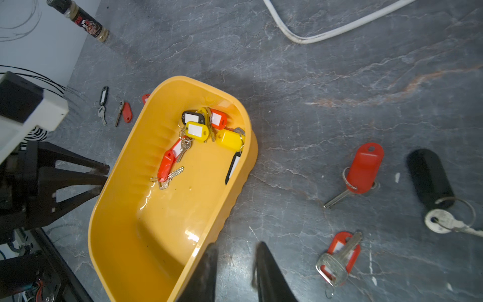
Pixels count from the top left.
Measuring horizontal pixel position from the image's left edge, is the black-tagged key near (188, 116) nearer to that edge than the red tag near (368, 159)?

yes

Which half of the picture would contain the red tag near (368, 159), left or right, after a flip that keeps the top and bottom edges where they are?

left

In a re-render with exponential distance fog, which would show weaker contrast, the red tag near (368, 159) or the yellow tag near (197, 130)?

the yellow tag

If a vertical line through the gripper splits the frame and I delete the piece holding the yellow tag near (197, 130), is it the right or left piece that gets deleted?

left

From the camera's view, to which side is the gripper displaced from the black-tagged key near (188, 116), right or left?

right

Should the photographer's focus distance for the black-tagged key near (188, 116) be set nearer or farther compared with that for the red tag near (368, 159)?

farther

